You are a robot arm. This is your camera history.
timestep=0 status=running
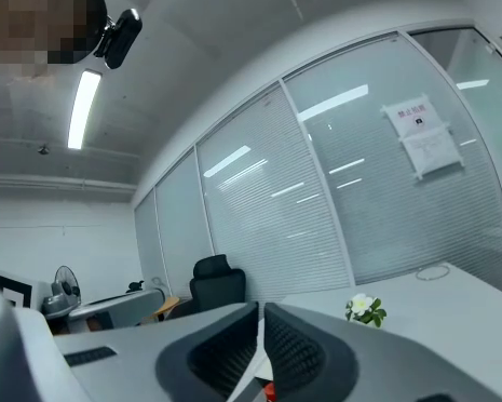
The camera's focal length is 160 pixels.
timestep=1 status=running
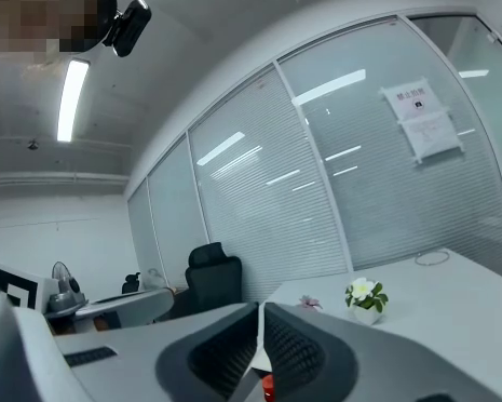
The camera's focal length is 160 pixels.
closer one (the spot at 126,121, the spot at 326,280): spot at 326,280
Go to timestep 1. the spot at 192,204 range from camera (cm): 157
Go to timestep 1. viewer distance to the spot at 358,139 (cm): 82
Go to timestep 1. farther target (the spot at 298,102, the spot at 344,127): spot at 298,102
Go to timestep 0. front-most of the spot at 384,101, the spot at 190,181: spot at 384,101
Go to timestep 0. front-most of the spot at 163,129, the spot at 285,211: spot at 285,211
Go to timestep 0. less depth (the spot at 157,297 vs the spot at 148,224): spot at 157,297
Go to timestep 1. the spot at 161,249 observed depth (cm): 196
